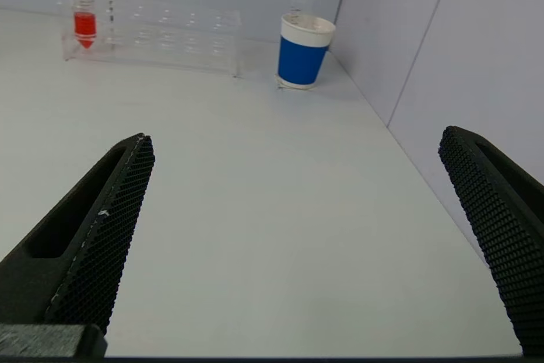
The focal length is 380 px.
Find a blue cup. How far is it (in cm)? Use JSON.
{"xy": [307, 31], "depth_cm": 49.9}
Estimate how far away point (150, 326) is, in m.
0.232
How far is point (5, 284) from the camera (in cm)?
7.0
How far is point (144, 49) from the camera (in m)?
0.528
